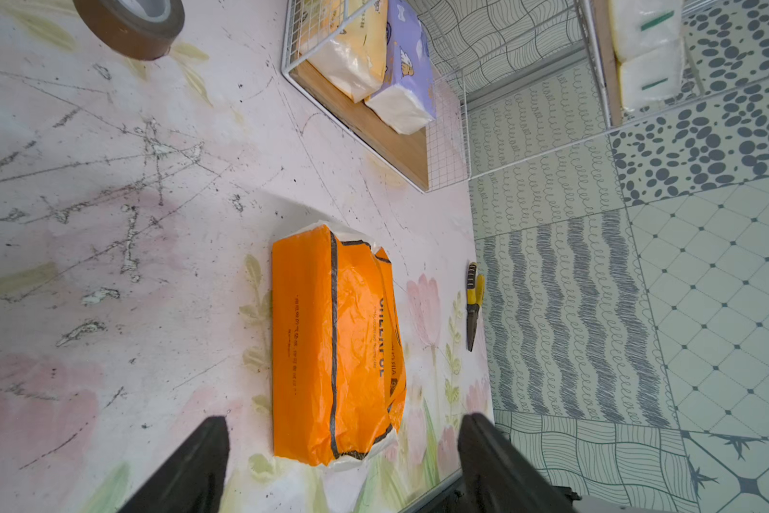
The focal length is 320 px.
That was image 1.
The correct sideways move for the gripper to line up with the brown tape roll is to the left.
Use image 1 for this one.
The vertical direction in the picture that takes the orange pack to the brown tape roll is up.
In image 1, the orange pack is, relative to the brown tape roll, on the right.
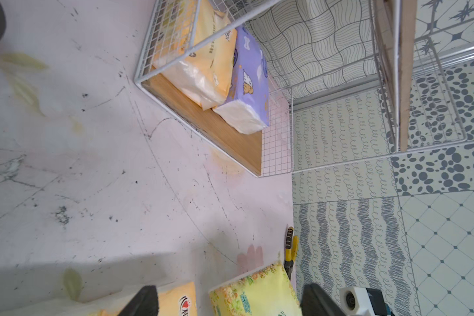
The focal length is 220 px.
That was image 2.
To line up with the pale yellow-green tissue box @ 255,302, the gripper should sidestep right.
